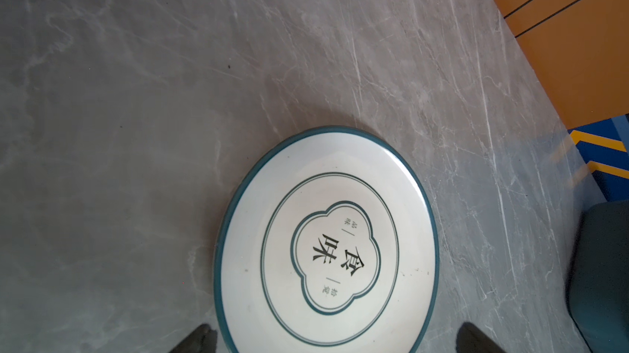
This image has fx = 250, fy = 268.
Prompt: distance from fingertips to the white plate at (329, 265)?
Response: 9.1 cm away.

